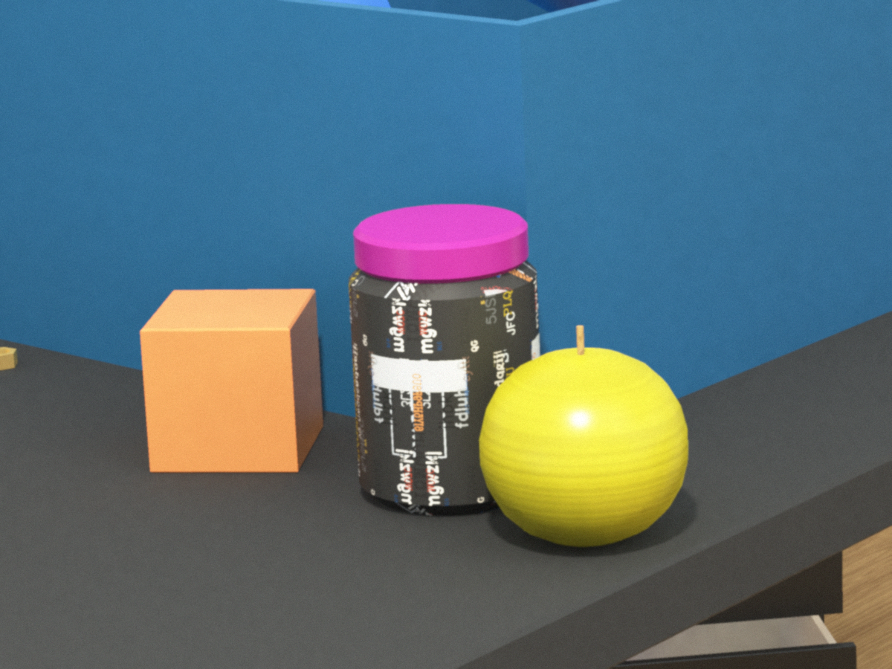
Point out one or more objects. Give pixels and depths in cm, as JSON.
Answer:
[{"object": "cube", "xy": [232, 380], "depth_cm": 119.1}]

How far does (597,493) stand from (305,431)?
18.1 centimetres

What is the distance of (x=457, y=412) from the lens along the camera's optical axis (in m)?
1.125

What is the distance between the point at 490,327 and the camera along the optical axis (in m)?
1.121

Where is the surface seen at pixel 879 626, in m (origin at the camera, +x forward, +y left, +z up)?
(3.542, -0.497, -0.334)

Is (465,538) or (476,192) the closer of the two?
(465,538)

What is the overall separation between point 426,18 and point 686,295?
0.168m

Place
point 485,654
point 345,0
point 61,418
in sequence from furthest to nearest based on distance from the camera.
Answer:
1. point 345,0
2. point 61,418
3. point 485,654

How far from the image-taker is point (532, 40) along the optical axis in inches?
45.93

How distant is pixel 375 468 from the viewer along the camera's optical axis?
1.145 m

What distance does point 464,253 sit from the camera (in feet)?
3.652

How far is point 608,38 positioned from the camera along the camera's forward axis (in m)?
1.202

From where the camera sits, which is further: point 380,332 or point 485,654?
point 380,332

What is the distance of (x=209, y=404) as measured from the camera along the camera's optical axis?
119.5 centimetres

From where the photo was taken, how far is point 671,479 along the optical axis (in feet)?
3.559

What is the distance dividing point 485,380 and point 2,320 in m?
0.352

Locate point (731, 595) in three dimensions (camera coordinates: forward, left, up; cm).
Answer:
(111.9, -10.3, -9.5)

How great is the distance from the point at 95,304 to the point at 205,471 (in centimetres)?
17.8
